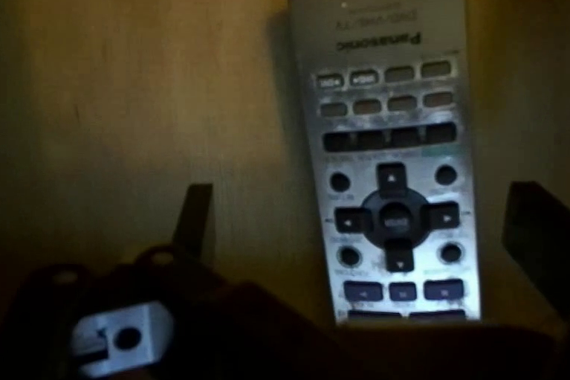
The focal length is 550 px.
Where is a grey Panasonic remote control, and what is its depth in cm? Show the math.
Position in the image: (377, 21)
Edges: (310, 149), (471, 141)
Span in pixels = √((471 − 310)² + (149 − 141)²) = 161 px
Real span ≈ 4.9 cm
Depth = focal length × real span / span in pixels = 550 × 4.9 / 161 = 16.7 cm
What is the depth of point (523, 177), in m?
0.18
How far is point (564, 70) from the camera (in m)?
0.17
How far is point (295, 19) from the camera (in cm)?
16.3
